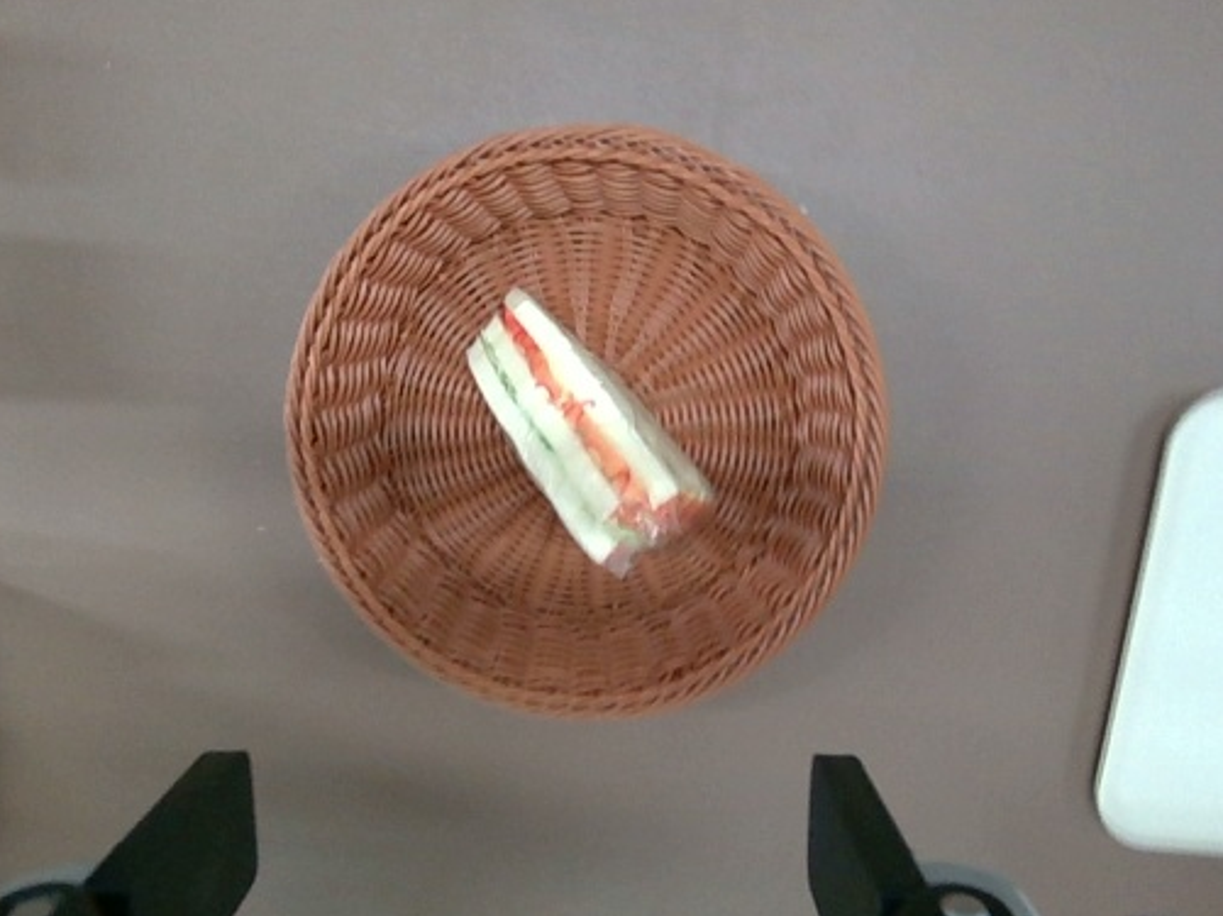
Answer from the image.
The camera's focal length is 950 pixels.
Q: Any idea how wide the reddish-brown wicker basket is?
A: 29 centimetres.
